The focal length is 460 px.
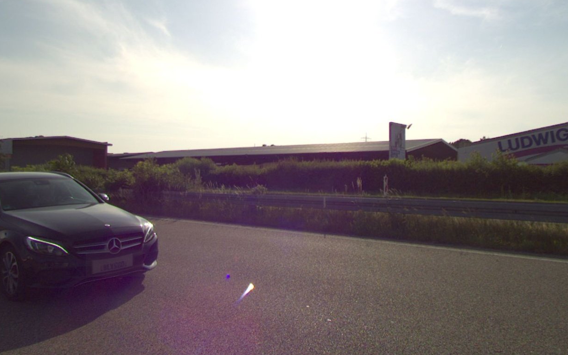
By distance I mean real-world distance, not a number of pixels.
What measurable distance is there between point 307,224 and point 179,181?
5914 mm

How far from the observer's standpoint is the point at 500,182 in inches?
1175

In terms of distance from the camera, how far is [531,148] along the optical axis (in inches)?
1862

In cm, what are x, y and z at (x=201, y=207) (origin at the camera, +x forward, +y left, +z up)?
(1436, 259, -91)

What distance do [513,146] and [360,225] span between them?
143 feet

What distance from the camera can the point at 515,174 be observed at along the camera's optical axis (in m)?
29.4

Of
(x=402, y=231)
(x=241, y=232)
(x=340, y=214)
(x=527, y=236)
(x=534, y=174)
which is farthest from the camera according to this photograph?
(x=534, y=174)

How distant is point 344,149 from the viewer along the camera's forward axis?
78.0 meters

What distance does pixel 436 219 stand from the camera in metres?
10.1

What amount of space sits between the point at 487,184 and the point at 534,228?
22495mm

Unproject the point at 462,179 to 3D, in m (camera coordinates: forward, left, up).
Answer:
(31.23, -11.68, -0.07)

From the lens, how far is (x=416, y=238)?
936cm

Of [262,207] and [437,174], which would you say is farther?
[437,174]

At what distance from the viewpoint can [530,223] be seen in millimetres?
9620

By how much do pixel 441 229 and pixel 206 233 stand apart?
16.7 ft

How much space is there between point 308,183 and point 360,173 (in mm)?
5117

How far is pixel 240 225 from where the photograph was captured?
11904mm

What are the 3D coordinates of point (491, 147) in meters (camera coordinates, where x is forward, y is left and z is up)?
(49.53, -21.48, 3.12)

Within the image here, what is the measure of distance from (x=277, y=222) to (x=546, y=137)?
4329 centimetres

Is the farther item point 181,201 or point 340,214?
point 181,201

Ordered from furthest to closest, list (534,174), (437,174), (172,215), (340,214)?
(437,174) → (534,174) → (172,215) → (340,214)

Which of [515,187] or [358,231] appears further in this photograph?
[515,187]

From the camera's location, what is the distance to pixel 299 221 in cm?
1153
